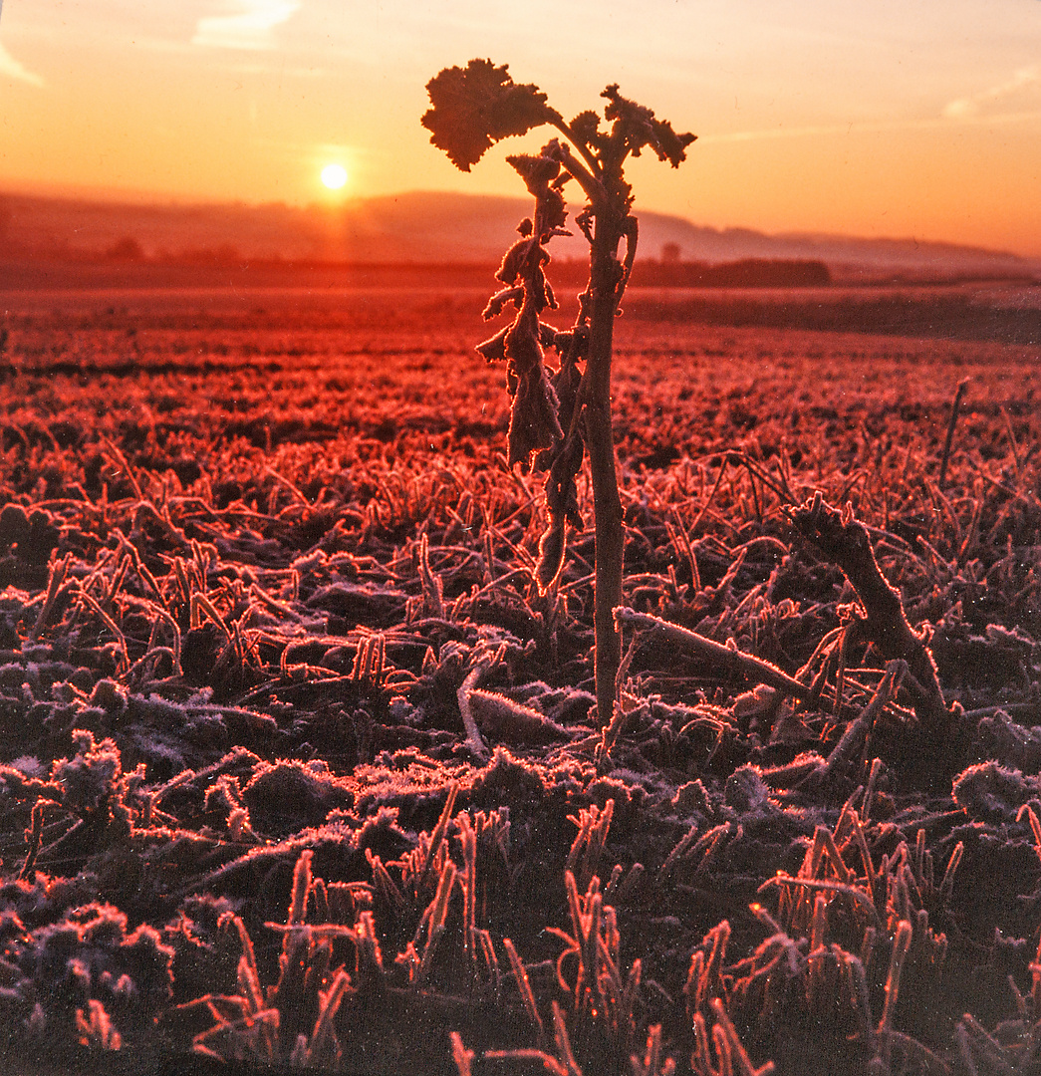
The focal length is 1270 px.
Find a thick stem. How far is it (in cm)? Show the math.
Location: (603, 458)
Endpoints: (603, 213), (607, 725)
Apparent size = √((607 − 603)² + (725 − 213)²) = 512 px
Real size ≈ 27.0 cm
Depth = focal length × real size ÷ apparent size = 1270 × 27.0 ÷ 512 = 67.0 cm
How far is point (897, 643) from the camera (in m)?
0.76
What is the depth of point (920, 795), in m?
0.72
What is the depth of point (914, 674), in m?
0.78
